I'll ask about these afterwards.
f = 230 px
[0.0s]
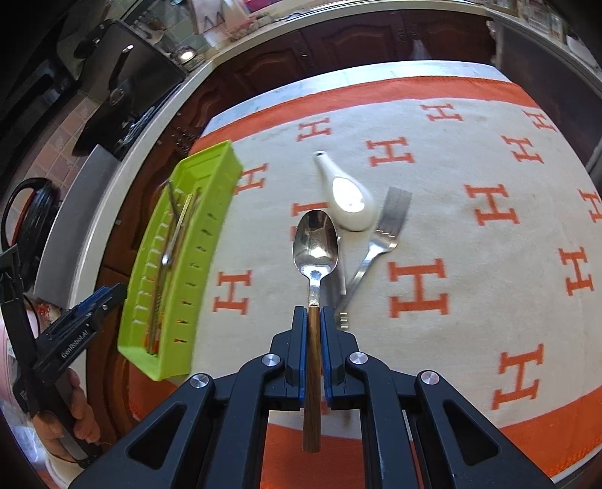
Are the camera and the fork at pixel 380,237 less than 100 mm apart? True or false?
false
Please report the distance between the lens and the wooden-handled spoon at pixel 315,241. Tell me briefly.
The wooden-handled spoon at pixel 315,241 sits about 143 mm away.
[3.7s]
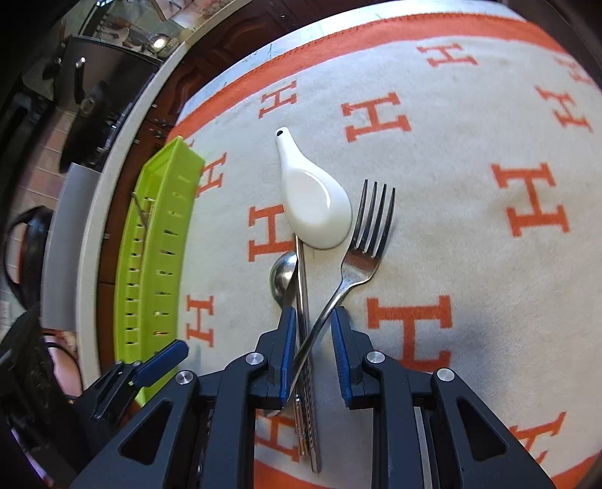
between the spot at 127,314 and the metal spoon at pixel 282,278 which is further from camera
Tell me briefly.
The farther one is the spot at 127,314.
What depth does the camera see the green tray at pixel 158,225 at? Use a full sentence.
The camera is 189 mm from the green tray at pixel 158,225.
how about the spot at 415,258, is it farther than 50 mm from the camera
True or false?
true
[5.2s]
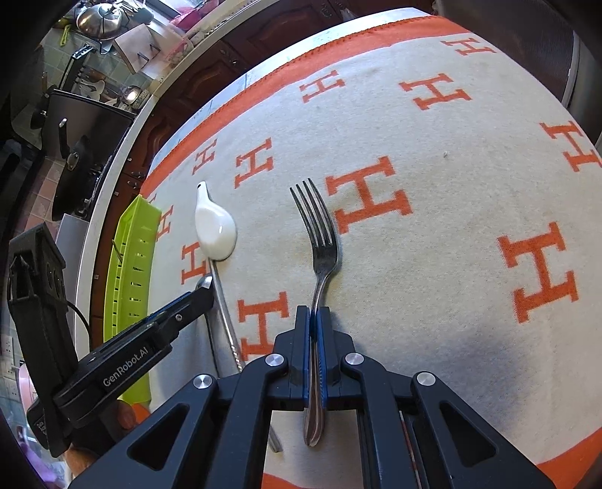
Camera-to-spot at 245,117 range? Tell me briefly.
Roughly 243 mm from the viewpoint.
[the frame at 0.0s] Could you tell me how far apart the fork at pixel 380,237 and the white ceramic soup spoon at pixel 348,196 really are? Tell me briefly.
Straight line: 47 mm.
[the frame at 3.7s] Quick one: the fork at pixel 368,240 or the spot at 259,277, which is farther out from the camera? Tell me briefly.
I think the spot at 259,277.
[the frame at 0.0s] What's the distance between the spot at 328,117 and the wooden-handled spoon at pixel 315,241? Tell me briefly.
It comes to 236 mm.
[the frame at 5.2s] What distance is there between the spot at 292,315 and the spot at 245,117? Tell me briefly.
Close to 247 mm.
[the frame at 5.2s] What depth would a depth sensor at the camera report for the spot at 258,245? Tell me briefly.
The spot at 258,245 sits about 170 mm away.
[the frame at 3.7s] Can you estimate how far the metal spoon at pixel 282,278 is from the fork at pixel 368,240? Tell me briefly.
Approximately 58 mm.
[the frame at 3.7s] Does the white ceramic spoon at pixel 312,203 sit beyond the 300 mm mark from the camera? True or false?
false
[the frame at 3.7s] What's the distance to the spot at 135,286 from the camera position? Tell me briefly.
Maybe 248 mm.
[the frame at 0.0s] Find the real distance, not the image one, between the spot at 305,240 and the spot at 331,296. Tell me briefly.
62 mm
